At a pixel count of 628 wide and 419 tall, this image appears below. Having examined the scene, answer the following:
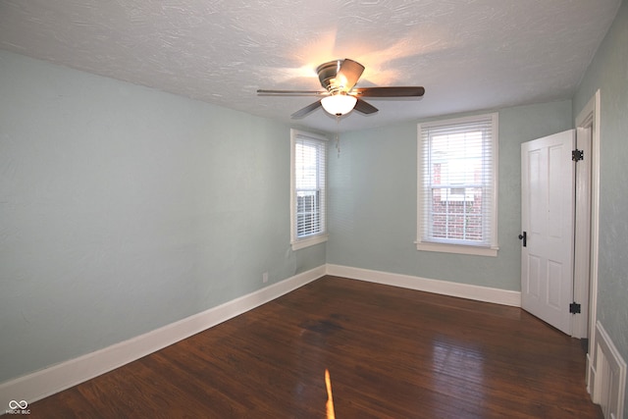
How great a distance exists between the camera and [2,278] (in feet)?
6.47

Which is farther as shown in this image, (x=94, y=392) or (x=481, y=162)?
(x=481, y=162)

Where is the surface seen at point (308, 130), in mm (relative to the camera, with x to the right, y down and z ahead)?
(-84, -1241, 4633)

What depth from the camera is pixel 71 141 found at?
226cm

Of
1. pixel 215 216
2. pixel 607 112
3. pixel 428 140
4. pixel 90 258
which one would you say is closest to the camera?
pixel 607 112

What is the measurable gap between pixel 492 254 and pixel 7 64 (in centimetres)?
492

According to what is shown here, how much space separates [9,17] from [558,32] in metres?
3.20

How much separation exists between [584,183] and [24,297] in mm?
4594

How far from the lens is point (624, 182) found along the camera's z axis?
5.17ft

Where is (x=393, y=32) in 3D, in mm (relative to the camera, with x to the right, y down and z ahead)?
(490, -1082, 1817)

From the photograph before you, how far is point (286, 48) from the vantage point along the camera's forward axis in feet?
6.55

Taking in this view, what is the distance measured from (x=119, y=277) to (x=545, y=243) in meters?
4.18

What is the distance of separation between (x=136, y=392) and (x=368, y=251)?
345 cm

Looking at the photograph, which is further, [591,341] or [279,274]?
[279,274]

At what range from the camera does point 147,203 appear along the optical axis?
2.71m

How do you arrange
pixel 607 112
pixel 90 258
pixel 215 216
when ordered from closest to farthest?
pixel 607 112, pixel 90 258, pixel 215 216

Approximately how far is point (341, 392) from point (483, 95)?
10.2 feet

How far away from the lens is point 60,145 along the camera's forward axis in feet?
7.23

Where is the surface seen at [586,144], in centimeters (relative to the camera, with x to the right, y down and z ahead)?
(244, -58, 266)

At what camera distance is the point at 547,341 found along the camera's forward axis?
9.23 feet

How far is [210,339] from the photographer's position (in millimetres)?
2975

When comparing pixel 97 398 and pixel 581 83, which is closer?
pixel 97 398

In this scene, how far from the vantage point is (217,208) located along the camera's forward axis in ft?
11.0
